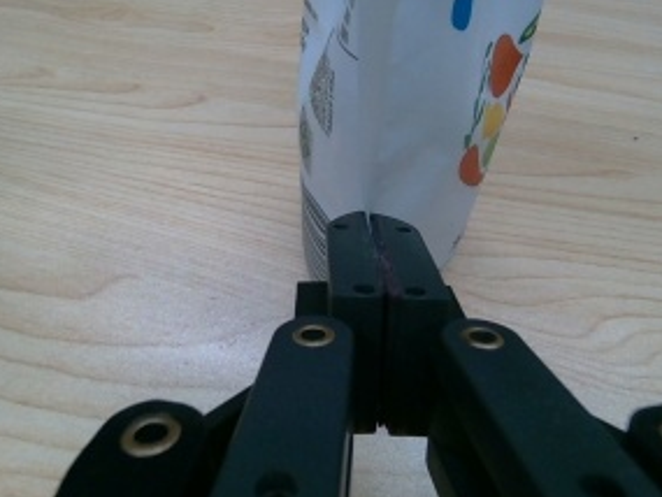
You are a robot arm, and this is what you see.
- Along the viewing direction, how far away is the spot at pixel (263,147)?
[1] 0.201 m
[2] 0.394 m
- [1] 0.201 m
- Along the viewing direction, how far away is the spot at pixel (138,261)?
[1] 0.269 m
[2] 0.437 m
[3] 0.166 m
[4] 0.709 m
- [3] 0.166 m
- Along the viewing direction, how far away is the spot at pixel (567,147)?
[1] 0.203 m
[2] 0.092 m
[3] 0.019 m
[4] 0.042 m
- [1] 0.203 m
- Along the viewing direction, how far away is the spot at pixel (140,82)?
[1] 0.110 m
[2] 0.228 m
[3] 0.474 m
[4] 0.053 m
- [2] 0.228 m
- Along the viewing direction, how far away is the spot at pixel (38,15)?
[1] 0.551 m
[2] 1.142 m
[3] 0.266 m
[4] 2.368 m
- [3] 0.266 m
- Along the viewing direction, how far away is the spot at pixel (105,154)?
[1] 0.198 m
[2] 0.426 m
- [1] 0.198 m
